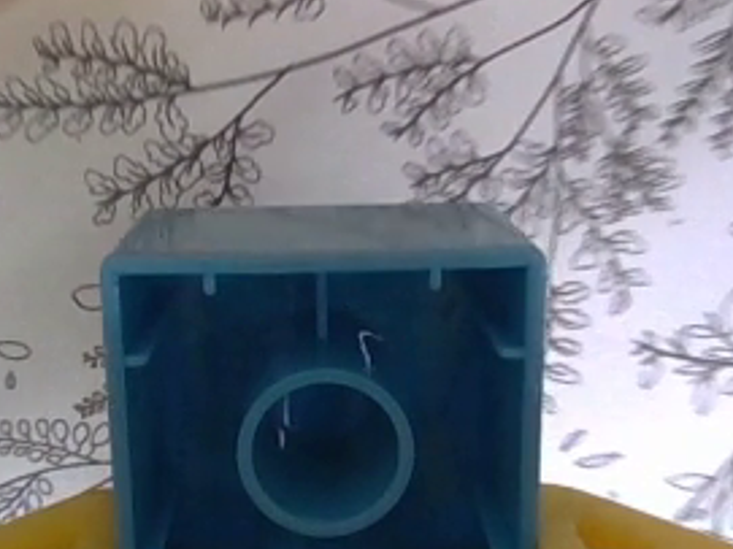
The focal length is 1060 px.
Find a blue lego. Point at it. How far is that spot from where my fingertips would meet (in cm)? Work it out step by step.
Where the fingertips would meet: at (327, 538), depth ≈ 9.4 cm
Blue lego: at (331, 366), depth ≈ 7.7 cm
Ahead = object depth − fingertip depth = 7.7 − 9.4 = -1.7 cm
Right of the fingertips ≈ 0.0 cm
Down from the fingertips ≈ -1.9 cm
Distance = √(ahead² + right² + down²) = √((-1.7)² + 0.0² + (-1.9)²) = 2.5 cm
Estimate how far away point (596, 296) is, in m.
0.140
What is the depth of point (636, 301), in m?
0.140
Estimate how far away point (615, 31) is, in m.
0.138
